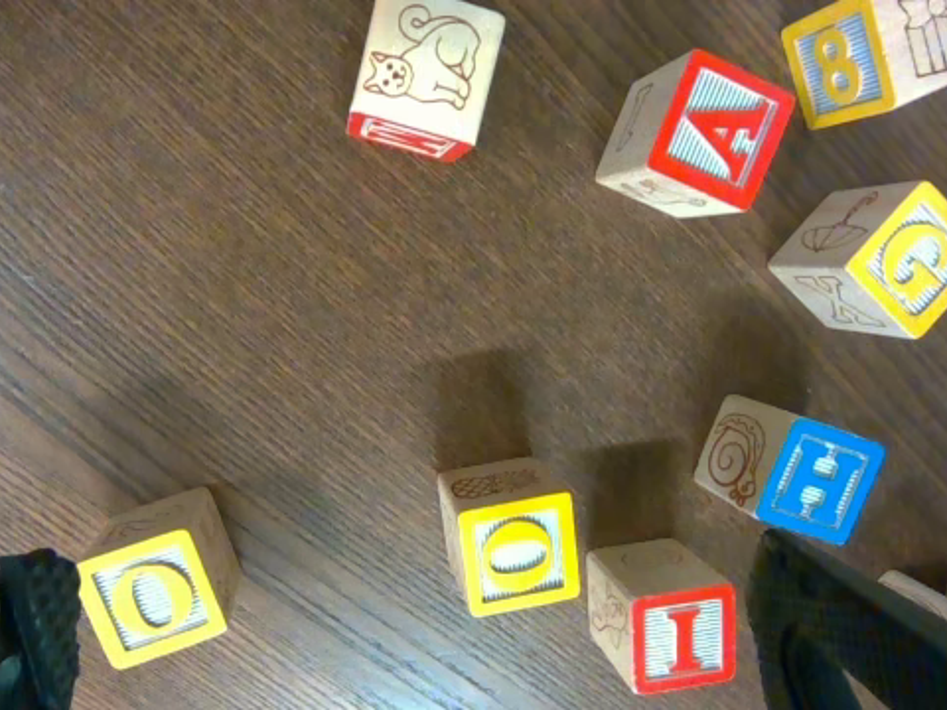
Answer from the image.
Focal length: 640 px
Suppose a detector swapped the horizontal pixel positions of the block located at (701, 121) and the yellow cube located at (504, 499), with x growing rightward. Would the x-value it gives the yellow cube located at (504, 499) be too small or too large?
Answer: Too large.
Mirror this picture across its vertical midline: is the block located at (701, 121) now left or right of centre?
Answer: Left.
If the photo were a map with north at the top, would the yellow cube located at (504, 499) be north of the block located at (701, 121)?
Answer: No.
